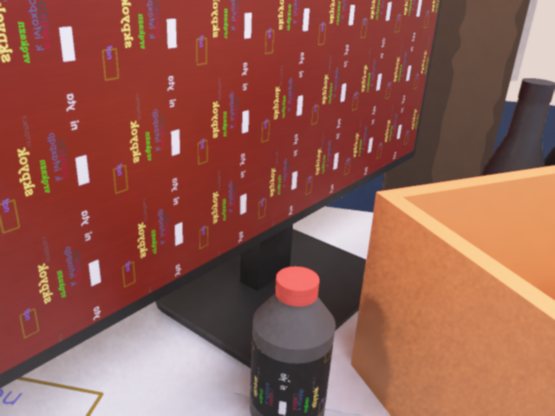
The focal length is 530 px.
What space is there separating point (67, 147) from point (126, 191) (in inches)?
2.19

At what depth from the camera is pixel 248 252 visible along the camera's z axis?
0.536 meters

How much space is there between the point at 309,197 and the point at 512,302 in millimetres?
284

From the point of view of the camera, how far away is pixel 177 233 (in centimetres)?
40.7

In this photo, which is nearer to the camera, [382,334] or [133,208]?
[133,208]

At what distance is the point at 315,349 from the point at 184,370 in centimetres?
14.8

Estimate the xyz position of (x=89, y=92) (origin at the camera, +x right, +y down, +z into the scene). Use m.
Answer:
(-0.110, -0.068, 0.309)

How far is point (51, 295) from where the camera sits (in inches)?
13.12

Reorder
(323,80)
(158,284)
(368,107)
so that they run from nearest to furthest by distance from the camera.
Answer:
(158,284) → (323,80) → (368,107)

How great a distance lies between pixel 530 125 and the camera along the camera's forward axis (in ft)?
1.638

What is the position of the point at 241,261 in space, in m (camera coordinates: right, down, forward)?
(-0.037, 0.056, 0.547)

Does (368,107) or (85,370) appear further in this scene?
(368,107)

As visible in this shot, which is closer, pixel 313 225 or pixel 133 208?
pixel 133 208

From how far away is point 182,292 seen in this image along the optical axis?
0.538m

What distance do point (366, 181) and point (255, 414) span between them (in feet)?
1.096

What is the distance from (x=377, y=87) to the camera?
591 mm

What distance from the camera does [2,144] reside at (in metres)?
0.278

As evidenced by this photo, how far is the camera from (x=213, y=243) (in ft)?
1.467

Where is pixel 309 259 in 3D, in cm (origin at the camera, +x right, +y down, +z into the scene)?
(3.7, 6.0, 60.8)

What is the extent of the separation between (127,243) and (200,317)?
0.521 ft

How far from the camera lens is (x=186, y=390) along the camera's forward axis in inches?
17.12

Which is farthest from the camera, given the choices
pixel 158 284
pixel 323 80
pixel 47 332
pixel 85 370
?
pixel 323 80

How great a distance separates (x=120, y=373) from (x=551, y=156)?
1.533 feet
